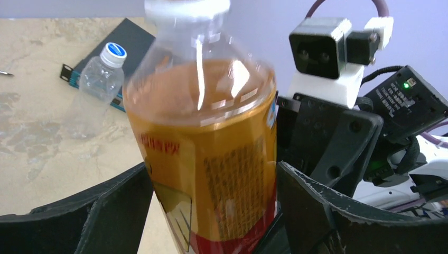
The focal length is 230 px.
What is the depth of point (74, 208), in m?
0.074
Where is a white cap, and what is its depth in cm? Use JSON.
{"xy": [114, 54], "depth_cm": 32.3}
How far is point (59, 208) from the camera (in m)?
0.074
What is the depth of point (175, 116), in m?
0.082
